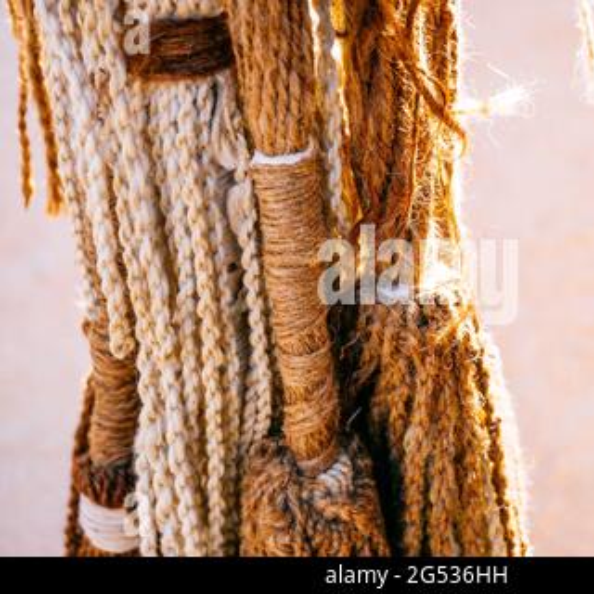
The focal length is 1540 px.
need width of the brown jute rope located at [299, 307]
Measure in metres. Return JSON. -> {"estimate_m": 0.024}
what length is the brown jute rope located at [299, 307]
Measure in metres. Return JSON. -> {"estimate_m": 0.154}
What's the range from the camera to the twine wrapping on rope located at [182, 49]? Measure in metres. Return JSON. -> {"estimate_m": 0.732}
